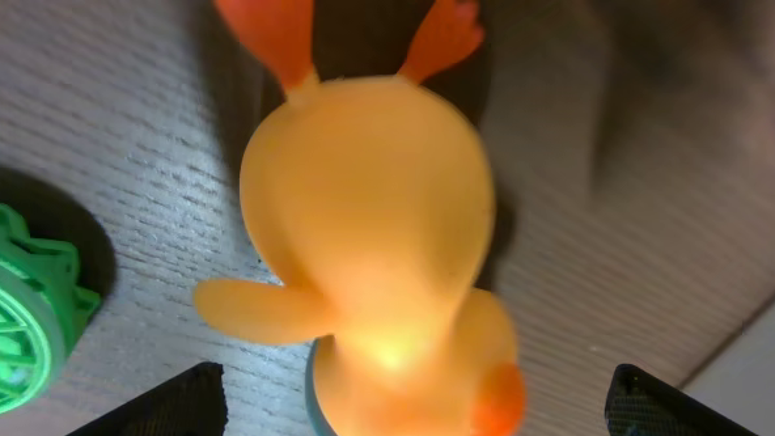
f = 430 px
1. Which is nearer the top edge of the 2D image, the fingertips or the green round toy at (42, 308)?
The green round toy at (42, 308).
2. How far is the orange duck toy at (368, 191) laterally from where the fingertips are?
6 mm to the left.
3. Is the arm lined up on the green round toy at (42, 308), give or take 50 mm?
No.
